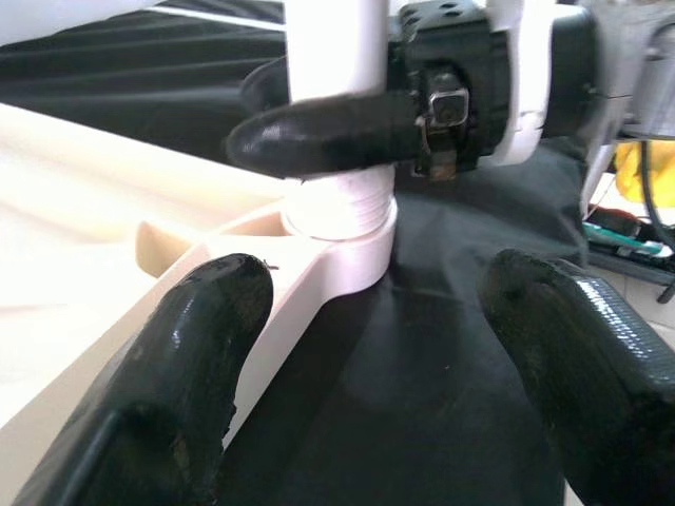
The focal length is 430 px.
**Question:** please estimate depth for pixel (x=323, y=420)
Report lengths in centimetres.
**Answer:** 18.2 cm

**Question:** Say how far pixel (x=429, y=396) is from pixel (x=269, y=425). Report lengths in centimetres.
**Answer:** 7.0 cm

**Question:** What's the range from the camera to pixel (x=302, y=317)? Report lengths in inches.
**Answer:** 7.8 in

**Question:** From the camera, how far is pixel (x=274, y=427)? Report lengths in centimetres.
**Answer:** 18.0 cm

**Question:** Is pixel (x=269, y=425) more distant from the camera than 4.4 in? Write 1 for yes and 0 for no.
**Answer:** 1

